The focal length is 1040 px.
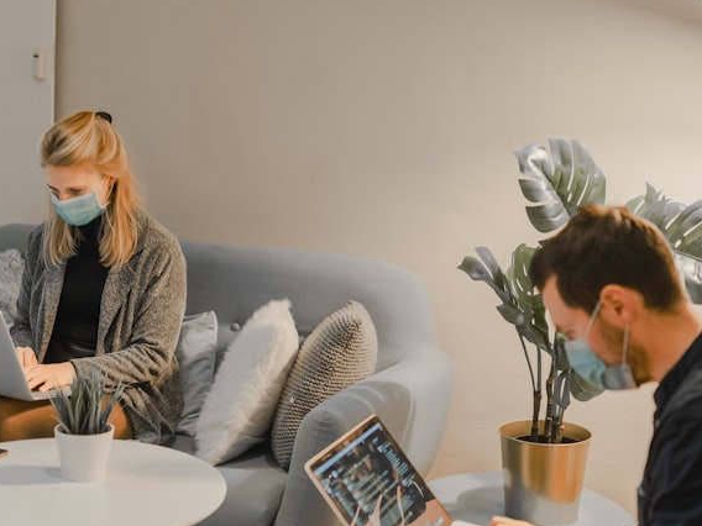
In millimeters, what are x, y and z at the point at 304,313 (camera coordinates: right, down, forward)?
(-128, 139, 2880)

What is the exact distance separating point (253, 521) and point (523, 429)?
0.63m

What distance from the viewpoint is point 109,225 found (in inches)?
108

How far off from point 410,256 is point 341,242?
0.22 meters

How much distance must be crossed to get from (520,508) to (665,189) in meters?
1.03

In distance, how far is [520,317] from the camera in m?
2.22

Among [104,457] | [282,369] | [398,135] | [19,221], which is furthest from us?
[19,221]

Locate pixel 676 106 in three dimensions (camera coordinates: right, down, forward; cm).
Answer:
(85, -41, 267)

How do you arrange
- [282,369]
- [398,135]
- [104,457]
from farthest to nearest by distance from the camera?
[398,135]
[282,369]
[104,457]

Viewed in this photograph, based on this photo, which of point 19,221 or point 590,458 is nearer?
point 590,458

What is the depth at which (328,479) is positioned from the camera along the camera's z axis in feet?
5.25

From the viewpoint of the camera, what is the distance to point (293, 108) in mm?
3133

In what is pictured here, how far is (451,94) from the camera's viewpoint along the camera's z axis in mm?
2925

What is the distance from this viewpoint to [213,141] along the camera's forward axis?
128 inches

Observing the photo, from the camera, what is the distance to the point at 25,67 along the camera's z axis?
11.4 ft

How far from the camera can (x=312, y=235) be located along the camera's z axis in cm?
313

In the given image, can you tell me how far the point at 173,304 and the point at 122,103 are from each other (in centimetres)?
97

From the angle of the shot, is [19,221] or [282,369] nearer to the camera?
[282,369]

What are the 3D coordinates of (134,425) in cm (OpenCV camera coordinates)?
(-54, 40, 260)

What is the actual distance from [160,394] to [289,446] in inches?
15.4

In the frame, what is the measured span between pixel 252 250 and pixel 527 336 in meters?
1.04

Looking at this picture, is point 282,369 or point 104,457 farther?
point 282,369

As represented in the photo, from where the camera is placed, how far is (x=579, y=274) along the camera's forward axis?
1337mm
